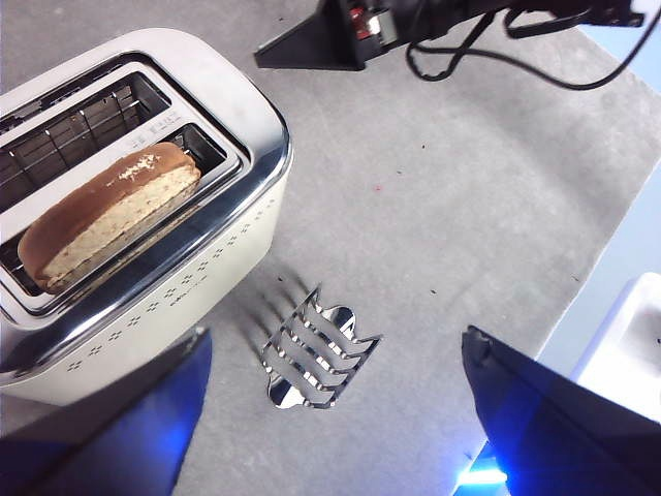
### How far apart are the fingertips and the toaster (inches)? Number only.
11.2

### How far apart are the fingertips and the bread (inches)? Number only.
6.2

